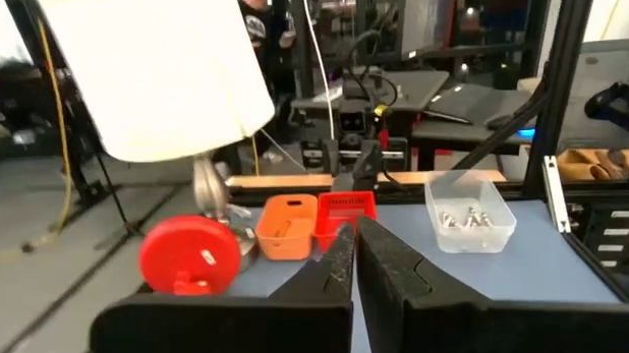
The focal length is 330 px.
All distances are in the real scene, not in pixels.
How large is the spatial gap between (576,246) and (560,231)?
0.05 m

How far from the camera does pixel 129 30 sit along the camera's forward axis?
0.37m

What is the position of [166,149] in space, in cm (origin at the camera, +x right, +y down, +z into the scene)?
(-18.2, -3.4, 40.7)

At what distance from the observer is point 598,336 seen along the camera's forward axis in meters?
0.03

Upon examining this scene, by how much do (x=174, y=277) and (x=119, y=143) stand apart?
8.18 inches

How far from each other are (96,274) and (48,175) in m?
2.06

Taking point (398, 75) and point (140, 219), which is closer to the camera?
point (398, 75)

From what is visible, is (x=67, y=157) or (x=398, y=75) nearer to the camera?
(x=398, y=75)

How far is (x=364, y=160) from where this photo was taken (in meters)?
0.54

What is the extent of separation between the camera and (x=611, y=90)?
0.80 m

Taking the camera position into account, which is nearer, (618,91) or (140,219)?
(618,91)

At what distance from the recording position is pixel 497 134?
654 millimetres

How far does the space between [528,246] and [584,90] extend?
0.93 m

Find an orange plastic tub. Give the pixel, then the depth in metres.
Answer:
(286, 228), 0.686 metres

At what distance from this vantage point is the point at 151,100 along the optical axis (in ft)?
1.30

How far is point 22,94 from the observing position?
1.85 meters

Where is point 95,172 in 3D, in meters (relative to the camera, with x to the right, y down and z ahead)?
(-1.990, -0.037, 2.989)

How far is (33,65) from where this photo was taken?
5.951ft
